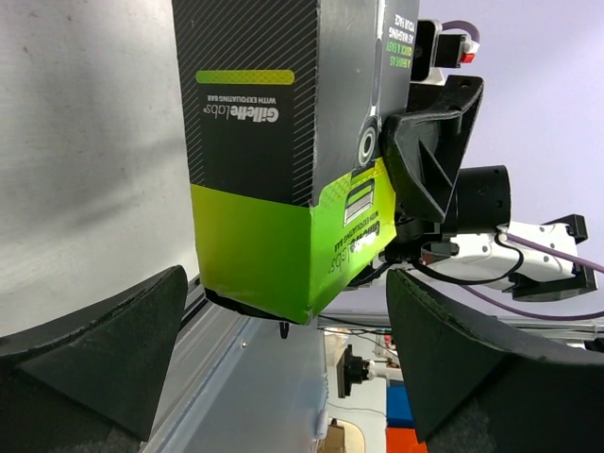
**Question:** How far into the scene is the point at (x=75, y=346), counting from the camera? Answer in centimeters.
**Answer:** 7.6

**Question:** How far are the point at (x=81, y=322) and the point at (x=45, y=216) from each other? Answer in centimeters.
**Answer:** 13.3

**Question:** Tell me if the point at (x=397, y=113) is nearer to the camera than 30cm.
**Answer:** yes

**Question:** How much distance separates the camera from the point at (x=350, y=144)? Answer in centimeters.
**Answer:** 12.9

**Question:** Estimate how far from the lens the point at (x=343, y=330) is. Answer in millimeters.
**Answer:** 927

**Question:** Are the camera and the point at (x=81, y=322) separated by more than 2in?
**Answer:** yes

